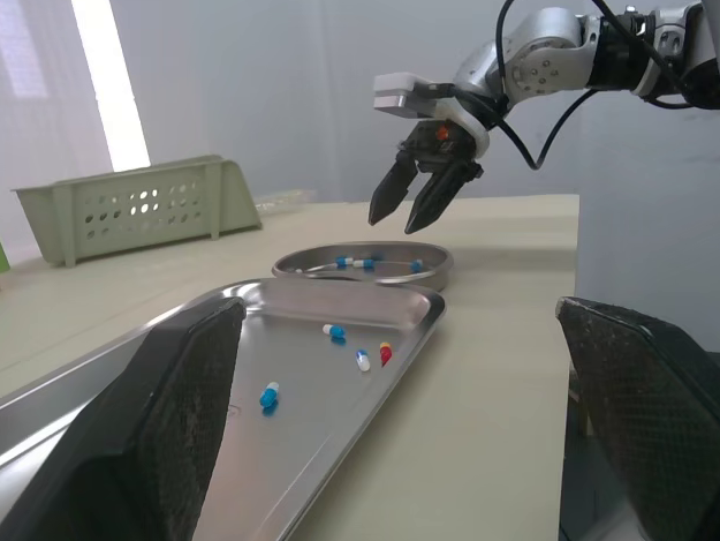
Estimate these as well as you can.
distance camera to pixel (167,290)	48.7 centimeters
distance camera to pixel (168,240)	67.7 centimeters
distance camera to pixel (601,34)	35.4 centimeters
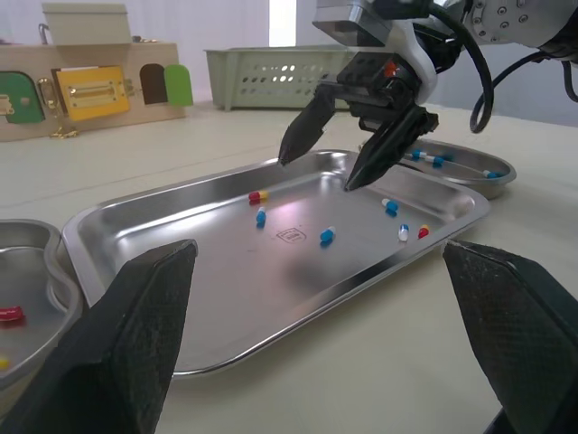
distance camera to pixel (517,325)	7.1 centimeters
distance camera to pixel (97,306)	6.3 centimeters
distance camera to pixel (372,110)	27.0 centimeters
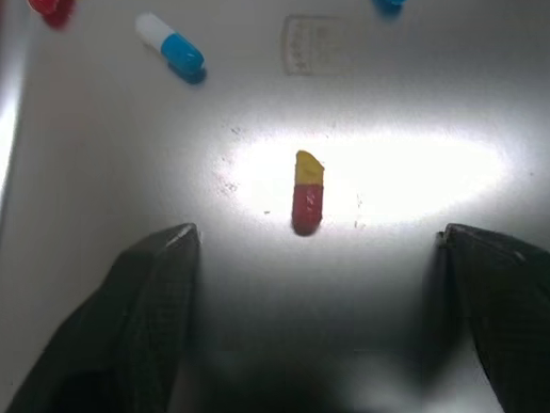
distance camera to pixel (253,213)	10.8 centimeters
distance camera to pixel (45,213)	11.2 centimeters
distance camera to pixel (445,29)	11.8 centimeters
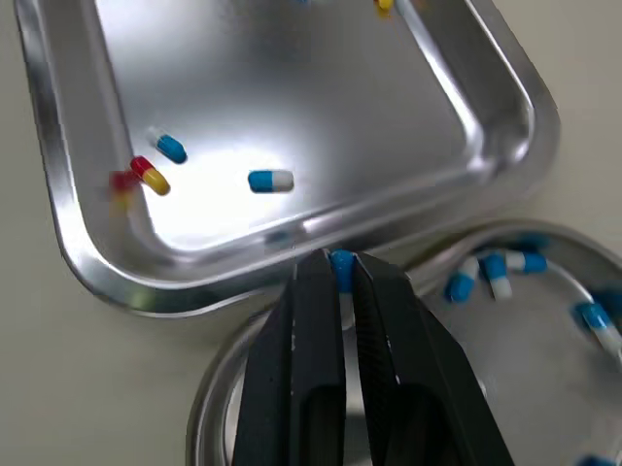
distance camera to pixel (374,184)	18.2 centimeters
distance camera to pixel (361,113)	19.3 centimeters
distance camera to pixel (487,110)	18.9 centimeters
